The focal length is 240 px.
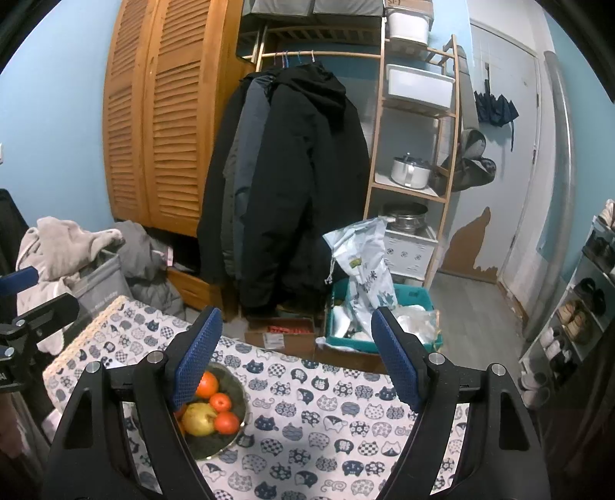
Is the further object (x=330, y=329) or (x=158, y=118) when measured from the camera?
(x=158, y=118)

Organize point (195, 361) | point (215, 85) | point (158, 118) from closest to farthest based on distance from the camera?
point (195, 361) < point (215, 85) < point (158, 118)

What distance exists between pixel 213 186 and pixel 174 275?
0.563 meters

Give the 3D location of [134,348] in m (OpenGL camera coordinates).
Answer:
(-0.424, -0.259, -0.472)

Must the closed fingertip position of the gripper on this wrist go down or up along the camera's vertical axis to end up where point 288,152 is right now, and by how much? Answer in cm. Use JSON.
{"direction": "up", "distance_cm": 29.6}

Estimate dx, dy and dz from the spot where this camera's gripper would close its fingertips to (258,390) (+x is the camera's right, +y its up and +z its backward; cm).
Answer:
(-8.2, -25.7, -29.6)

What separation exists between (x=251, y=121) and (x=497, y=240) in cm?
184.6

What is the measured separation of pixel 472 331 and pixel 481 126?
130.1cm

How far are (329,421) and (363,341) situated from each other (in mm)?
260

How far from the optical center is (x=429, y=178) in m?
0.823

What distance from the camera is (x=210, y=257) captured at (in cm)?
77.2

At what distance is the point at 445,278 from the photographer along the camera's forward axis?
1534mm

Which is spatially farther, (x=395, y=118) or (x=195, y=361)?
(x=395, y=118)

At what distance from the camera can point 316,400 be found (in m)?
0.416

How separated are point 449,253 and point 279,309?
1343 millimetres

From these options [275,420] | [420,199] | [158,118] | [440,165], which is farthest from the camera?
[420,199]

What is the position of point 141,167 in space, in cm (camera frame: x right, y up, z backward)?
(-66.6, 34.9, -81.0)

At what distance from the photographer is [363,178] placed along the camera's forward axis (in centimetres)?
84.9

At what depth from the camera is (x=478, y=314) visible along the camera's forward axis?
1167 mm

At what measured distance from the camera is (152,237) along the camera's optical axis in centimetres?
104.0

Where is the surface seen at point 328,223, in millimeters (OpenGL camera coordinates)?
(88, 74, -678)

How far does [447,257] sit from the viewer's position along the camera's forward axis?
1.540 metres

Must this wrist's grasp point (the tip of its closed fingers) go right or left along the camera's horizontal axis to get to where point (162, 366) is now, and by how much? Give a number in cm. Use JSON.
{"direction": "left", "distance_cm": 4.9}

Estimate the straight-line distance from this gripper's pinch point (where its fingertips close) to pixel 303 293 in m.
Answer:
0.674

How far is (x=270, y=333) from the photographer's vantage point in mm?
842

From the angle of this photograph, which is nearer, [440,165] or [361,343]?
[361,343]

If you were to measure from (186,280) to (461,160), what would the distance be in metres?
1.257
